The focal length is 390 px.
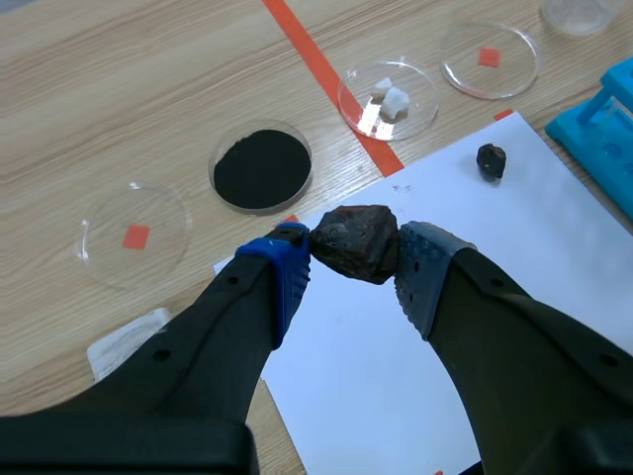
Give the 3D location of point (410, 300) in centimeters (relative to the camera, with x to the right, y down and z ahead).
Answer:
(3.2, 2.0, 13.8)

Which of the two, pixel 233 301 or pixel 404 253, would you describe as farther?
pixel 404 253

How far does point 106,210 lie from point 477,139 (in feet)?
1.069

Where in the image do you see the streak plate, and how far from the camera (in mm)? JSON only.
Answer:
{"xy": [124, 341], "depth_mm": 278}

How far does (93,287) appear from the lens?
1.006 feet

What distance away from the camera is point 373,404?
0.265 meters

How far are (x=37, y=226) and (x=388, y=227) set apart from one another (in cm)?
32.7

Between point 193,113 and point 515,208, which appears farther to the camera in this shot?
point 193,113

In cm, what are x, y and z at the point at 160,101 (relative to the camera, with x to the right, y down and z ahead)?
(-15.3, -13.8, 37.1)

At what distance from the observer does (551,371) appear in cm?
7.7

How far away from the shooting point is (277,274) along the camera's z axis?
116mm

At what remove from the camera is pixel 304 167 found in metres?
0.330

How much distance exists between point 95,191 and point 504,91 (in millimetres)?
378

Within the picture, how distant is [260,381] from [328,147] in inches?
7.87

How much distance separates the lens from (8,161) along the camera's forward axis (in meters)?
0.355

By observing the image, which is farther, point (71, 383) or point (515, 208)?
point (515, 208)

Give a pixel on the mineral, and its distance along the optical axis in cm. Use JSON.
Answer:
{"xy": [355, 240], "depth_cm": 13.5}

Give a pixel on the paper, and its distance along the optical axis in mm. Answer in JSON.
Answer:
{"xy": [346, 371], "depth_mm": 273}

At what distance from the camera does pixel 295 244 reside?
129 mm

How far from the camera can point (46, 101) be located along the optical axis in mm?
379
